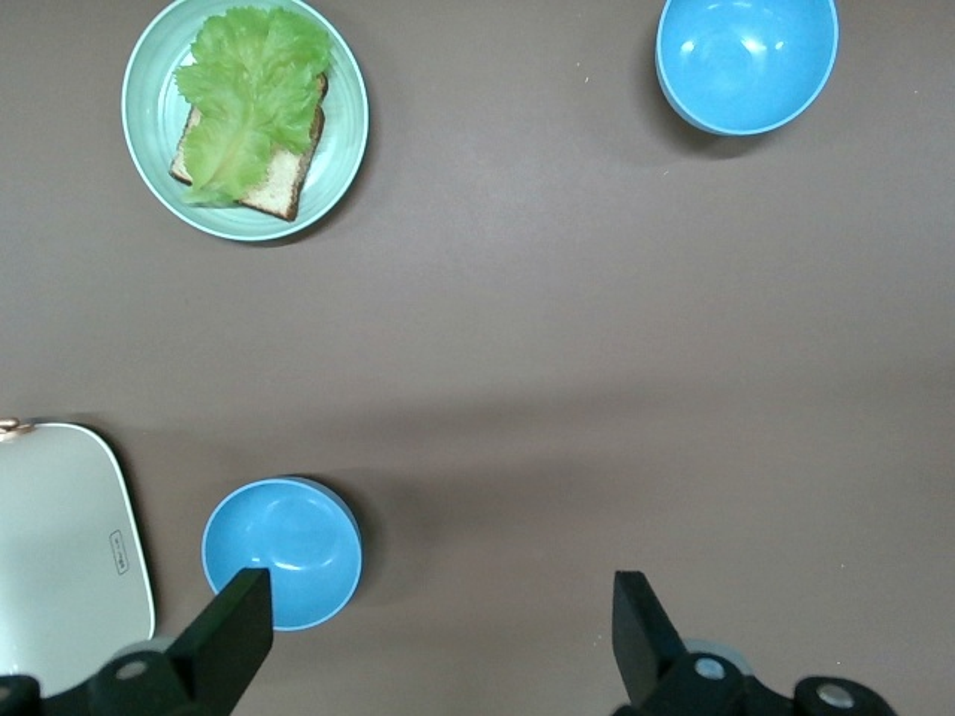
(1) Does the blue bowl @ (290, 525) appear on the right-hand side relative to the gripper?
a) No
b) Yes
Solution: a
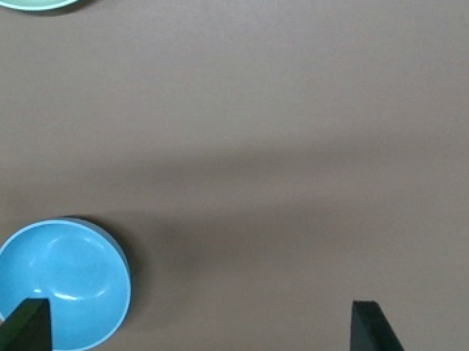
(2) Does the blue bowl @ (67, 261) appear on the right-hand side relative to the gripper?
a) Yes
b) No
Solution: b
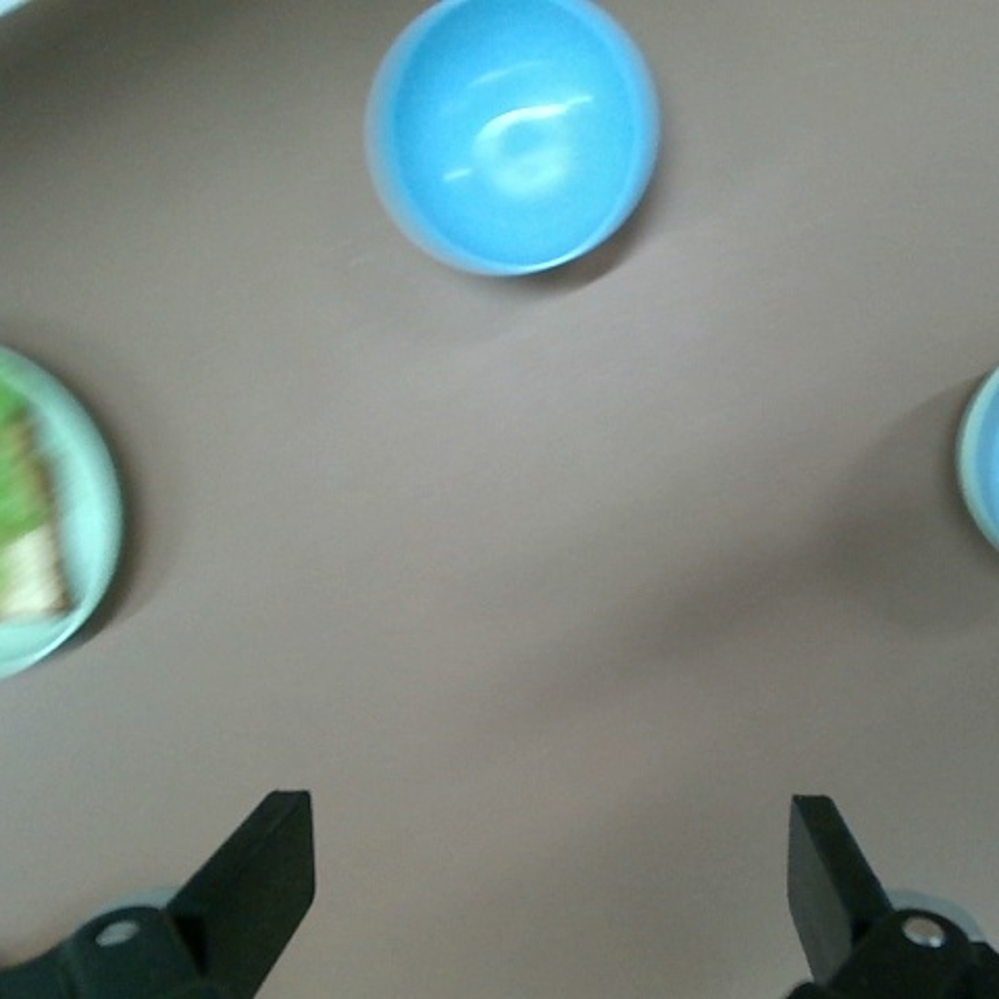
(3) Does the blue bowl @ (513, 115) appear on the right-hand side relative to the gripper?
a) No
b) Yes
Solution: a
